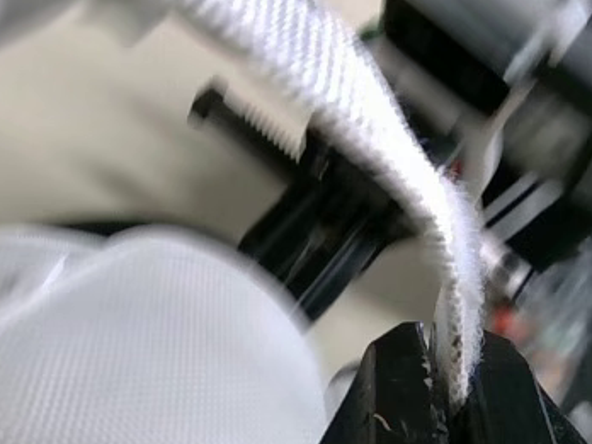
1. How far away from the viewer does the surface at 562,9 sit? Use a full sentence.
The distance from the camera to the surface at 562,9 is 165 mm.
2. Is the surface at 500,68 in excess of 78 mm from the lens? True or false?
True.
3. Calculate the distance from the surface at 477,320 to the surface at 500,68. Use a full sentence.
Measured point to point, the surface at 477,320 and the surface at 500,68 are 115 mm apart.
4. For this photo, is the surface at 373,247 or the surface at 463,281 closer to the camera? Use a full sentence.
Out of the surface at 373,247 and the surface at 463,281, closest to the camera is the surface at 463,281.
